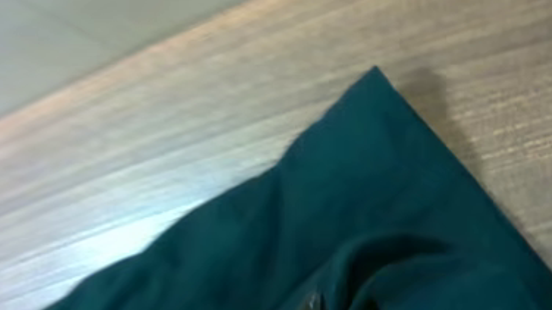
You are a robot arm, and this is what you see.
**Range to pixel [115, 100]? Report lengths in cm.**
Approx. 40.2 centimeters

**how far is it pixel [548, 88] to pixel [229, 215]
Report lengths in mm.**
Approx. 203 millimeters

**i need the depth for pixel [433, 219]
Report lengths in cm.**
Approx. 25.3 centimeters

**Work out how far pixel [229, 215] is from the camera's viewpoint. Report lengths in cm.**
Approx. 30.8 centimeters

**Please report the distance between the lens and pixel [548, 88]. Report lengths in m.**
Approx. 0.242 meters

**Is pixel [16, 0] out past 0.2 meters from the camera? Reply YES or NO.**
YES

